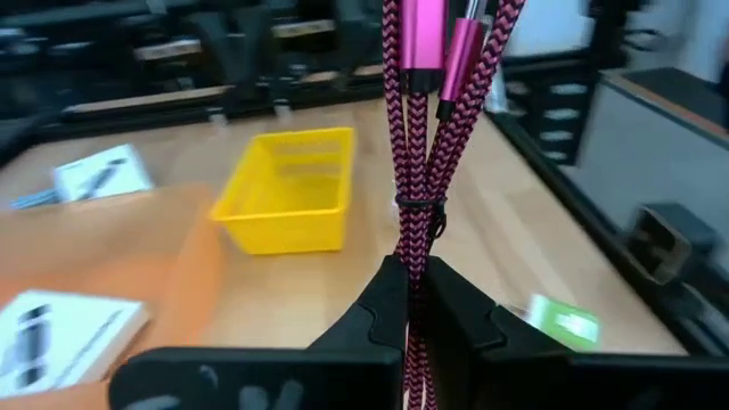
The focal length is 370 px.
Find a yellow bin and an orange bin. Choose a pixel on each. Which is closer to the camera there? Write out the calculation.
Yellow bin: pixel (302, 220), depth ≈ 30.2 cm
Orange bin: pixel (128, 246), depth ≈ 35.2 cm
Compare the depths: 30.2 < 35.2
Closer: yellow bin
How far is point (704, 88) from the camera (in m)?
2.563
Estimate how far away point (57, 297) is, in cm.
29.7
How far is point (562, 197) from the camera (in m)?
0.374
